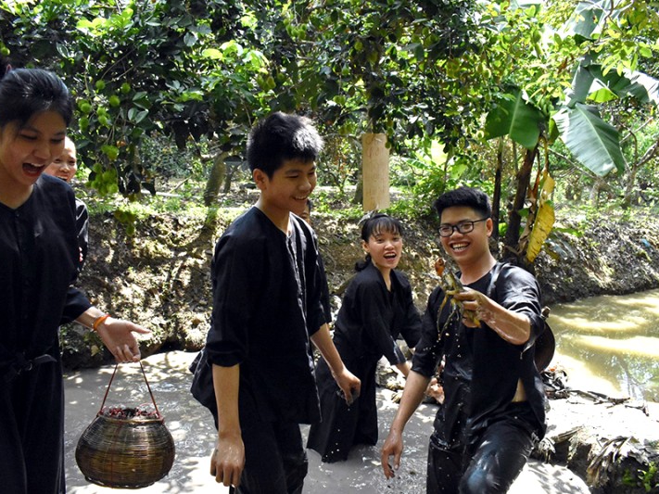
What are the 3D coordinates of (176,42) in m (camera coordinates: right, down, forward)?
(-0.98, -1.31, 4.40)

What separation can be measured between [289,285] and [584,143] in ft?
18.1

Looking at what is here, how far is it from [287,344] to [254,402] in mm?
255

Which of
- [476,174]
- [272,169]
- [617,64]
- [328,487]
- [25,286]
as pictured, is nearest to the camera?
[25,286]

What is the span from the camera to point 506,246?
28.4 ft

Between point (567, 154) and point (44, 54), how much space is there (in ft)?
45.7

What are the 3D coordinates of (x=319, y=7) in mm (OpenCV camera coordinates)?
(-82, -1921, 5540)

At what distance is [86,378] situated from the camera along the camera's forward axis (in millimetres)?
6330

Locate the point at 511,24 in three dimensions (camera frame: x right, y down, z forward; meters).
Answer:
(1.51, -1.85, 5.71)

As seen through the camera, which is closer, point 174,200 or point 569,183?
point 174,200

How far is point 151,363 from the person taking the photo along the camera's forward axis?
6.85 metres

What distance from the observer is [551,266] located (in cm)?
1174

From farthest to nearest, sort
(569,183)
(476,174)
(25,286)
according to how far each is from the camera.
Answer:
(569,183) → (476,174) → (25,286)

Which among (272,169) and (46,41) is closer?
(272,169)

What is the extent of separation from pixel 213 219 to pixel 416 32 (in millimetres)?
3788

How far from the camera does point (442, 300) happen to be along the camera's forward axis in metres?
3.30

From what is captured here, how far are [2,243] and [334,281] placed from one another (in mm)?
6351

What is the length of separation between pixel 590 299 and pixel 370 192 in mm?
6725

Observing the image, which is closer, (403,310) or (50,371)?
(50,371)

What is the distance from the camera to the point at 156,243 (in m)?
7.53

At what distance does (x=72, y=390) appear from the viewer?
5951 millimetres

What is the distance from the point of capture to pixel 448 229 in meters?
3.12

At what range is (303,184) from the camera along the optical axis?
106 inches
